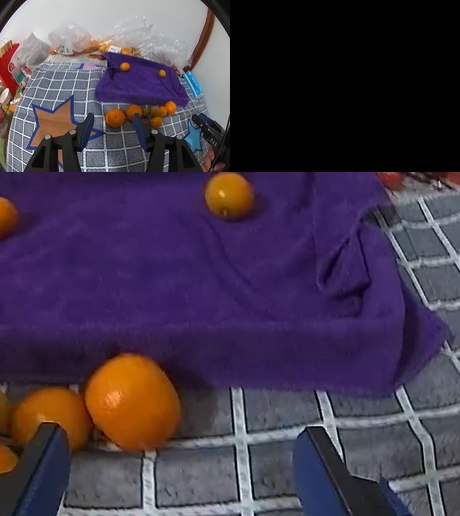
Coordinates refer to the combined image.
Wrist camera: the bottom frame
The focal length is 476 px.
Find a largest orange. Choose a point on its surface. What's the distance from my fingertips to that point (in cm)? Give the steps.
Where the fingertips would meet: pixel (184, 444), depth ≈ 12.9 cm
Largest orange: pixel (133, 402), depth ≈ 19.8 cm
Forward = object depth - fingertip depth = 19.8 - 12.9 = 6.9 cm
Right of the fingertips ≈ -2.1 cm
Down from the fingertips ≈ 0.1 cm
Total distance = √(forward² + right² + down²) = √(6.9² + (-2.1)² + 0.1²) = 7.2 cm
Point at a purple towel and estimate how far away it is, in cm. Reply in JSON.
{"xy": [125, 284], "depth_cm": 29.3}
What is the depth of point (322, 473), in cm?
9.2
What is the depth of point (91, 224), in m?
0.345
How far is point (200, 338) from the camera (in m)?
0.220
